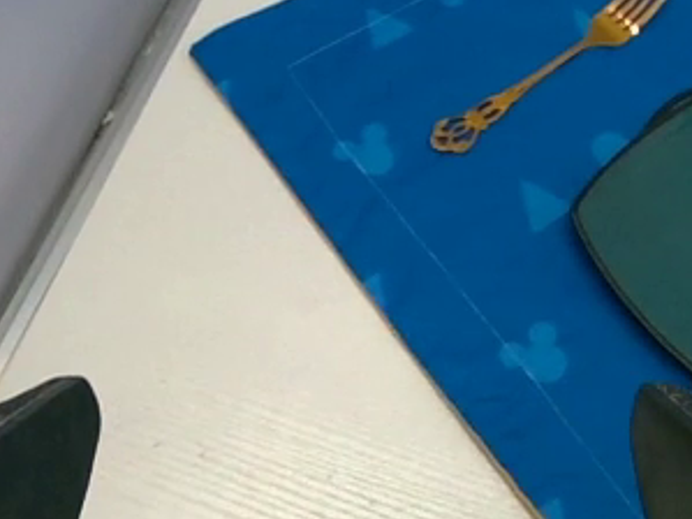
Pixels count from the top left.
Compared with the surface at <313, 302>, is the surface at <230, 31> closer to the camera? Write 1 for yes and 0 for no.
0
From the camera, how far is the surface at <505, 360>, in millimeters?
481
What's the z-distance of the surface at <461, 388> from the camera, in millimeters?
472
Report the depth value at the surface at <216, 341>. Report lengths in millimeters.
486
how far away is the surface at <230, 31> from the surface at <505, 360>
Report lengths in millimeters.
269
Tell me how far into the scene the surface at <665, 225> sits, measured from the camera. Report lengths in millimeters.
504
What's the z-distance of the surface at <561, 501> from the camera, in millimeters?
447
